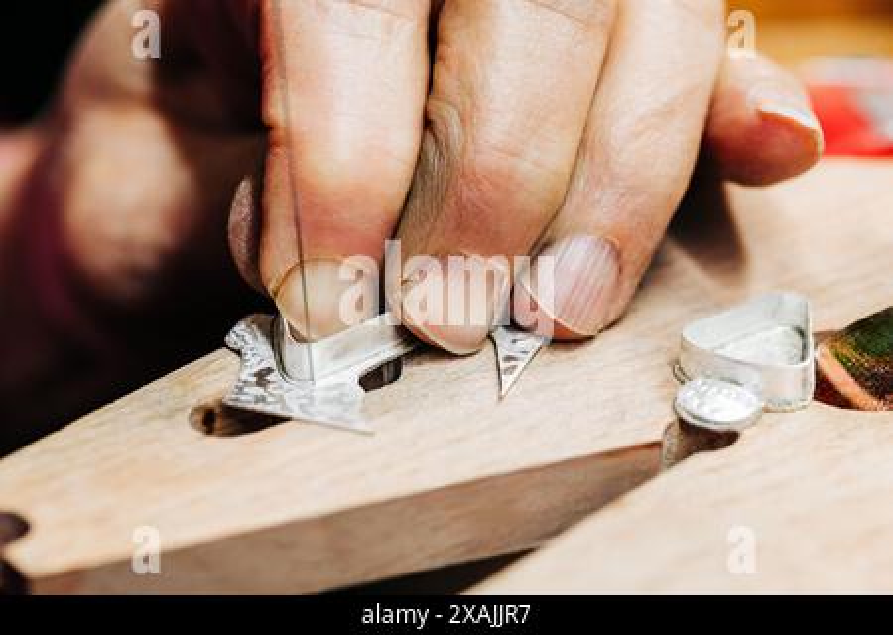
Operator: Check the length of the hole in wood at (229,421).
Robot: 1.0 centimeters
Operator: Checking: how far is the round silver disc from my camera right now?
Robot: 16.9 centimeters
Operator: distance from camera to the hole in wood at (229,421)?
Robot: 17.2 centimeters
